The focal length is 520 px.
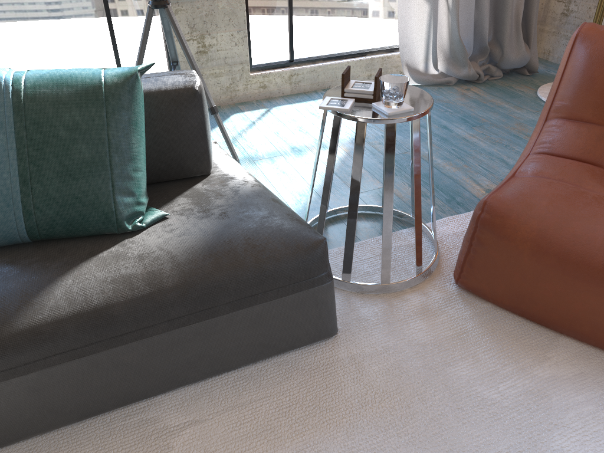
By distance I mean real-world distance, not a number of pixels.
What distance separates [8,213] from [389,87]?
1106 millimetres

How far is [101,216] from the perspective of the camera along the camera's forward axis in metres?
1.41

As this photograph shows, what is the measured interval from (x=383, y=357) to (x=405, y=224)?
755mm

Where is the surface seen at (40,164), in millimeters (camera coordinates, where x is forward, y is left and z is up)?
(1353, 675, 159)

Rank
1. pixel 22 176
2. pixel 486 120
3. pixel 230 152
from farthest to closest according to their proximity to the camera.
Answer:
pixel 486 120, pixel 230 152, pixel 22 176

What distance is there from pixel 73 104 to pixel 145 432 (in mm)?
885

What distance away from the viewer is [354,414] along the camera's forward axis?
1.41m

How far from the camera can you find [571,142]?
6.13 feet

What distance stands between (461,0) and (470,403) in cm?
283

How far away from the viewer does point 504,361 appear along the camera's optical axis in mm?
1558

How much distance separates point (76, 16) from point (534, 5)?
2888 mm

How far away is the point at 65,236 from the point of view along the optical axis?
1417 mm

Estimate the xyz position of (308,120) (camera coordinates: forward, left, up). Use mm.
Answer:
(3142, -41, 640)

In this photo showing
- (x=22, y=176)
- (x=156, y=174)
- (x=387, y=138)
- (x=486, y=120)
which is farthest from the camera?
(x=486, y=120)

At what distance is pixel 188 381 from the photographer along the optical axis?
1481mm

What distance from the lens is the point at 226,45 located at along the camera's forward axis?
3.18 meters

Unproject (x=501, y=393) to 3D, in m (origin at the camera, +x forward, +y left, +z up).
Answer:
(1.46, -0.56, -0.47)

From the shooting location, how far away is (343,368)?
154cm

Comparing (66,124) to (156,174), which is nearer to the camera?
(66,124)

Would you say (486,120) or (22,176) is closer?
(22,176)

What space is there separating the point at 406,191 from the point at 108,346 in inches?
60.2

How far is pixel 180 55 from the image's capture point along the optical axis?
310cm
